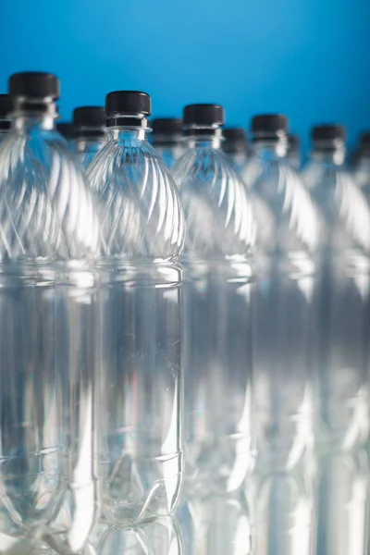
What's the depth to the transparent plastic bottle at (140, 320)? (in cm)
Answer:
~76.9 cm
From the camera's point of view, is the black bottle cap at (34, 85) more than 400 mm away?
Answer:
yes
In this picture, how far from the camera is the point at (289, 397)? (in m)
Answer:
~0.958 m
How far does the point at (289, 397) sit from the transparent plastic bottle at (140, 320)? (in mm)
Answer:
~234 mm
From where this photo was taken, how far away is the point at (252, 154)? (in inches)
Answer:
~37.5 in
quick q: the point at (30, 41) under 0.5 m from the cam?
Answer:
no
